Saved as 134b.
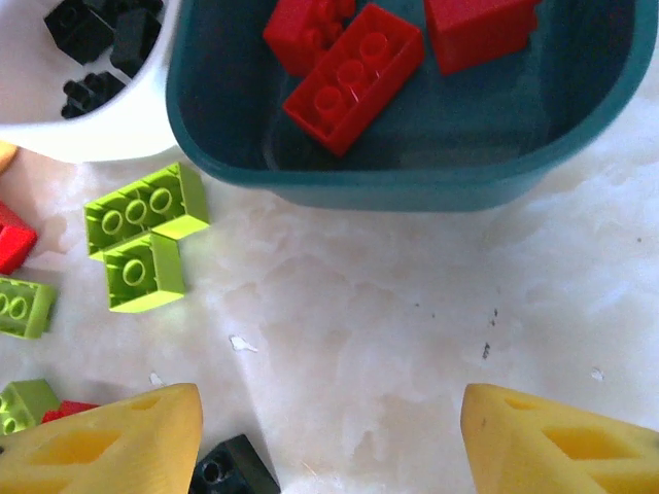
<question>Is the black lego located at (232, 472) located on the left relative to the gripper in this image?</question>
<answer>yes</answer>
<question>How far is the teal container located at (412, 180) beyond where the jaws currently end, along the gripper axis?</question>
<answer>roughly 1.9 inches</answer>
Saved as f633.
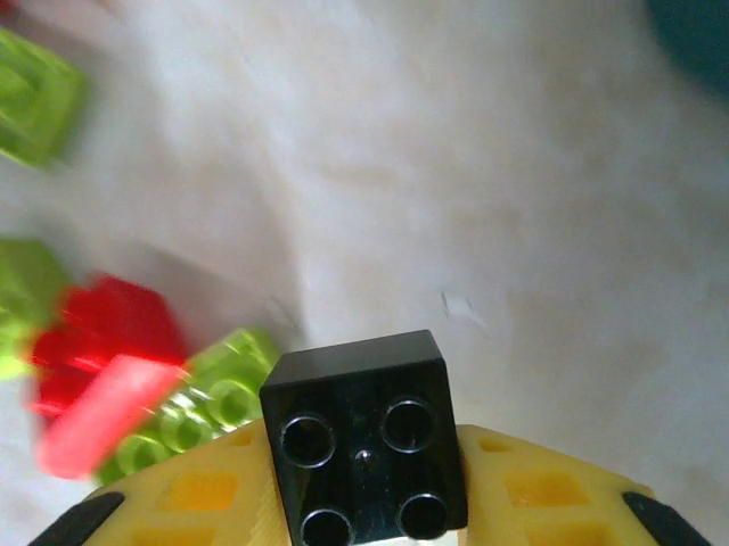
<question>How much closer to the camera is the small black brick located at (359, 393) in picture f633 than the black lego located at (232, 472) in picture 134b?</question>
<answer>3.6 inches</answer>
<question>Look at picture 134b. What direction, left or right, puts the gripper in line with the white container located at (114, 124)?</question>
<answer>left</answer>
